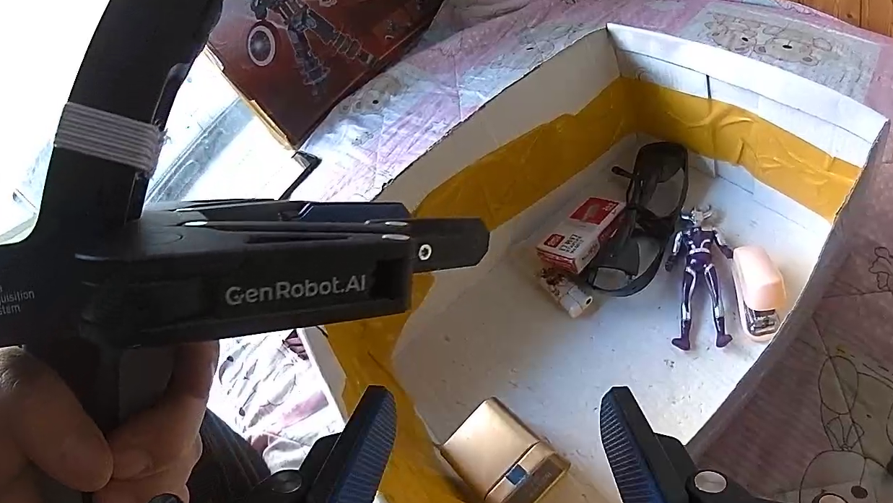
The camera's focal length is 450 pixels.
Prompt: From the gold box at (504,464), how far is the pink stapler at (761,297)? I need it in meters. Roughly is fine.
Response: Approximately 0.17 m.

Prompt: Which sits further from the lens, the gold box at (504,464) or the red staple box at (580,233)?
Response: The red staple box.

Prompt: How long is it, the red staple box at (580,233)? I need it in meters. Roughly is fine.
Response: Approximately 0.08 m.

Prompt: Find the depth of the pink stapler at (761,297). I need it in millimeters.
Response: Approximately 219 mm.

